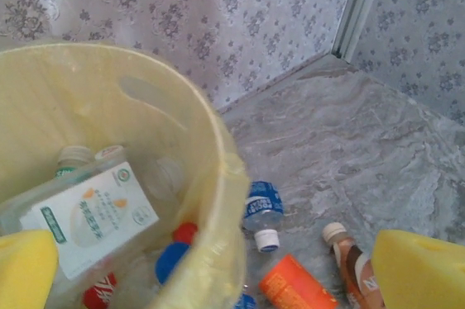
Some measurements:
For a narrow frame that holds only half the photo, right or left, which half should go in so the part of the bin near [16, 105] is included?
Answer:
left
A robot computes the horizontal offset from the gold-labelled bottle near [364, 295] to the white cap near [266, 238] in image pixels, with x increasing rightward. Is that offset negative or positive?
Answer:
negative
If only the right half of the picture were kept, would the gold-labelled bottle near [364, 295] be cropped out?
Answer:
no
